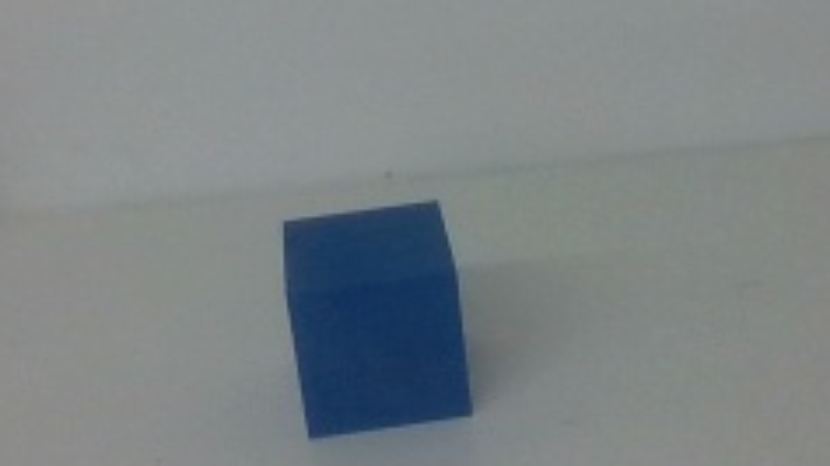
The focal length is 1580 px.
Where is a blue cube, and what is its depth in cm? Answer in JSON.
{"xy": [376, 310], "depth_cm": 46.9}
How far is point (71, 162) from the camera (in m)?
0.664
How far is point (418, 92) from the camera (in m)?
0.652
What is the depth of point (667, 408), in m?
0.485
